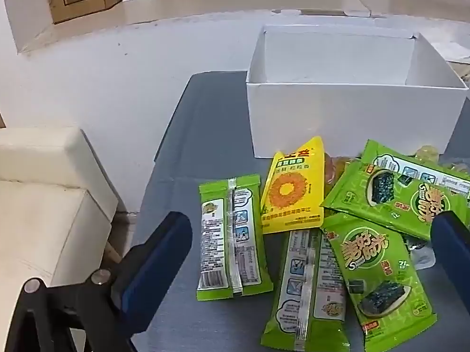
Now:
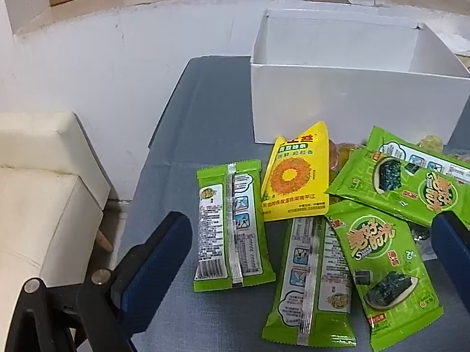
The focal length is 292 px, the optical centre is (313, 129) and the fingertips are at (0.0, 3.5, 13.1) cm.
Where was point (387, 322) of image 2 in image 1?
[381, 329]
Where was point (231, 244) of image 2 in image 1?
[231, 256]
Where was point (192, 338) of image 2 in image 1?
[196, 344]
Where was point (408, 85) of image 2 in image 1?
[403, 97]
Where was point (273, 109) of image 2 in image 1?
[271, 125]
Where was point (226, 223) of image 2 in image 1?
[226, 236]
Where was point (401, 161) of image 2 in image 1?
[394, 173]
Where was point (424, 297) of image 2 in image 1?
[417, 305]
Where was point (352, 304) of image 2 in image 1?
[346, 312]
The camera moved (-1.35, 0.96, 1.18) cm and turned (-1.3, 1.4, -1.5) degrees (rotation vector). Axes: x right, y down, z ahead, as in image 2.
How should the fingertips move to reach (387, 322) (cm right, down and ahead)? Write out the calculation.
Same point in image 1: (381, 329)
Lens distortion: too large to triangulate
Estimated depth ≈ 21.1 cm
Right of the camera ≈ 6.6 cm
Down from the camera ≈ 17.2 cm
Offset = (right, down, depth) − fingertips = (6.6, 17.2, 21.1) − (0.0, 3.5, 13.1) = (6.6, 13.7, 8.0) cm
Between the fingers? no
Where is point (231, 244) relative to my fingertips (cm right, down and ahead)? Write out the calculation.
Same point in image 1: (231, 256)
Lens distortion: too large to triangulate
Estimated depth ≈ 25.4 cm
Right of the camera ≈ -7.8 cm
Down from the camera ≈ 10.9 cm
Offset = (right, down, depth) − fingertips = (-7.8, 10.9, 25.4) − (0.0, 3.5, 13.1) = (-7.8, 7.4, 12.3) cm
Between the fingers? no
